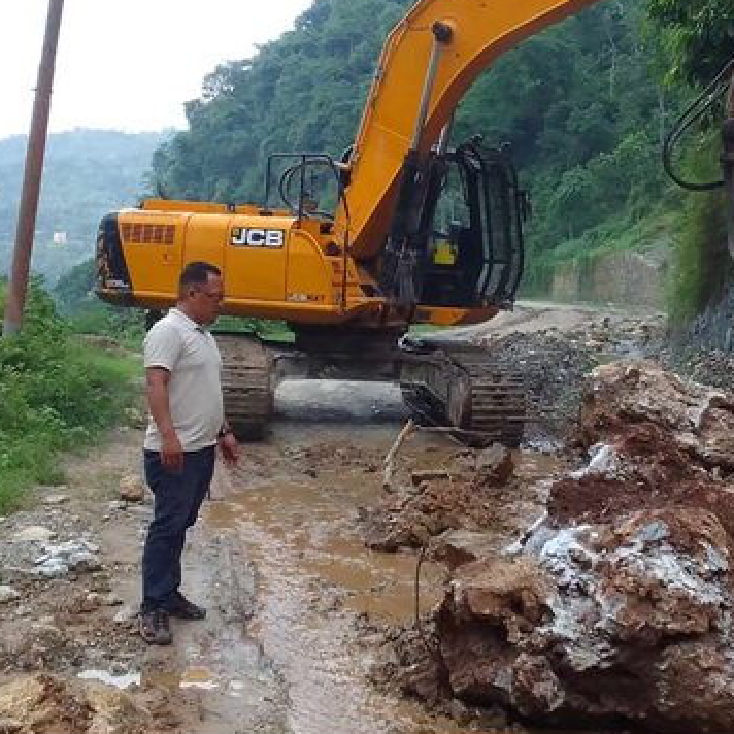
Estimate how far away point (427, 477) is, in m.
7.562
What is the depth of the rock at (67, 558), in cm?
555.9
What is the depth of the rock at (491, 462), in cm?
774.6
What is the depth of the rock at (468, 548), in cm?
578.5
